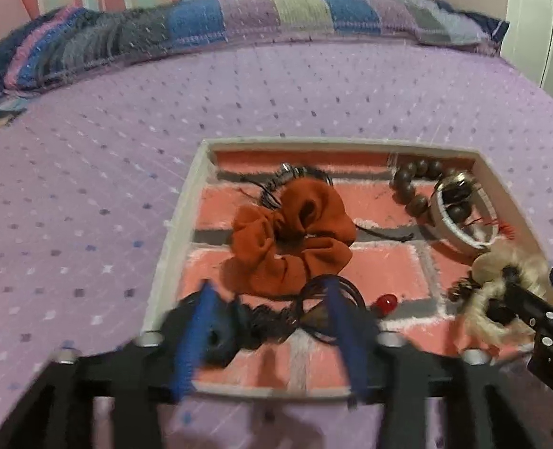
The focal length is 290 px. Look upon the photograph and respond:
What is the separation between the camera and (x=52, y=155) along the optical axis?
0.379 m

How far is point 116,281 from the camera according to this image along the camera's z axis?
0.738ft

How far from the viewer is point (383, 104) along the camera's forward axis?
430 mm

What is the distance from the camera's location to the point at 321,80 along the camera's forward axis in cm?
50.6

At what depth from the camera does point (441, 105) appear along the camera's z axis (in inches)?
17.45

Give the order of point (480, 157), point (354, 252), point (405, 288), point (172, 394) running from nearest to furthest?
1. point (172, 394)
2. point (405, 288)
3. point (354, 252)
4. point (480, 157)

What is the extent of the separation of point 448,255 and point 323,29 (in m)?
0.786

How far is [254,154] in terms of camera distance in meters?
0.308

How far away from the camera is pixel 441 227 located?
23.2cm

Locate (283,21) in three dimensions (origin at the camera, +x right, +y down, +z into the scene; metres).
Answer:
(0.024, -0.593, 0.708)

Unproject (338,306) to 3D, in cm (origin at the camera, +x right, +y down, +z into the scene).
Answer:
(2.2, 3.0, 10.0)

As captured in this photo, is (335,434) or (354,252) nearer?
(335,434)

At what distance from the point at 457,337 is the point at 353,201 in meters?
0.162

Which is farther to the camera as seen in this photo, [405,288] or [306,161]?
[306,161]

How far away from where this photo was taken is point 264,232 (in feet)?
0.668

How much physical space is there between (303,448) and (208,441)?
5.8cm

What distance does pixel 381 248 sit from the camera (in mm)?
242

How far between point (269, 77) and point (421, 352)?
1.839 feet

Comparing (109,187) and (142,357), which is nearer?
(142,357)

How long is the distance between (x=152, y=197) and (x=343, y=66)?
0.510 meters

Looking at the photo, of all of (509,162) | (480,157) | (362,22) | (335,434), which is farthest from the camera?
(362,22)

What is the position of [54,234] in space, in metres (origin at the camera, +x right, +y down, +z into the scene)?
(-0.251, 0.015, 0.261)

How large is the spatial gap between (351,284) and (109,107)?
1.817 ft
